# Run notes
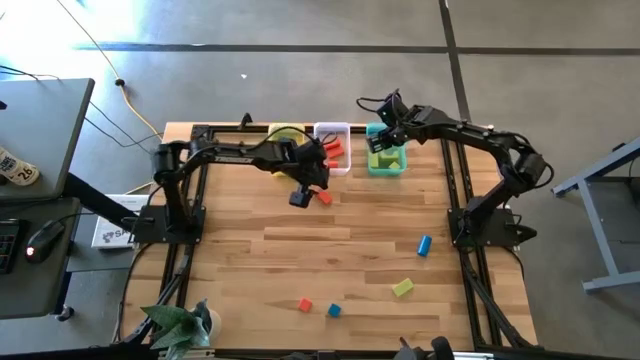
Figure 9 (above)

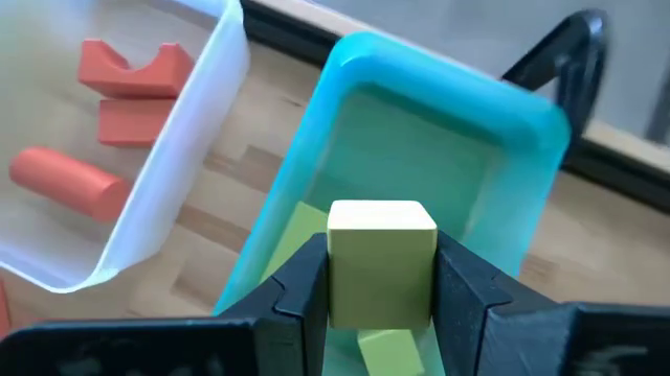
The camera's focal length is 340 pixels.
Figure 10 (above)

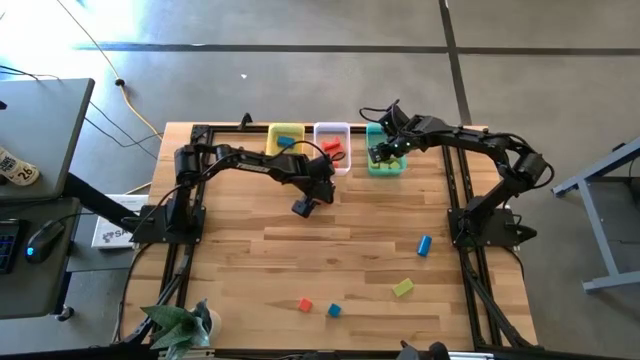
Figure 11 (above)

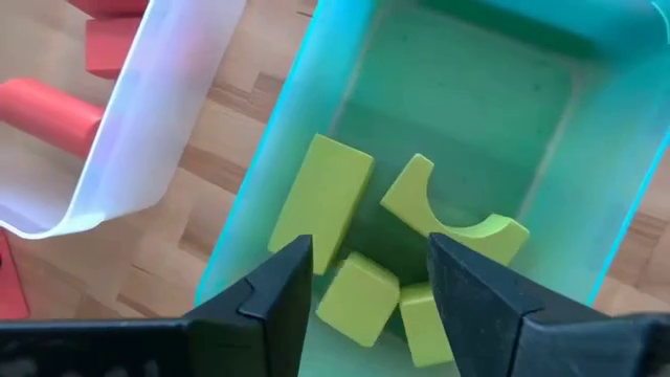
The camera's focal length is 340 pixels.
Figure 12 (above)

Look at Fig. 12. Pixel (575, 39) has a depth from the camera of 0.16m.
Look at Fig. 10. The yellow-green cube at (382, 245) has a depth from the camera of 0.09m.
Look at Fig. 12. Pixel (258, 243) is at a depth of 0.16m.
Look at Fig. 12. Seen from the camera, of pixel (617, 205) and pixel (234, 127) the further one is pixel (234, 127).
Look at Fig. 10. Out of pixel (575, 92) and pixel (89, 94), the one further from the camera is pixel (89, 94).
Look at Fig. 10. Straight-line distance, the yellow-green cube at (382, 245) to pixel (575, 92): 0.19m.
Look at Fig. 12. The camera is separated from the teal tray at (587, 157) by 0.16m.
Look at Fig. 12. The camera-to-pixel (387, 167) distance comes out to 0.19m.
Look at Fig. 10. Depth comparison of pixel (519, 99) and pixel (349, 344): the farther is pixel (349, 344).
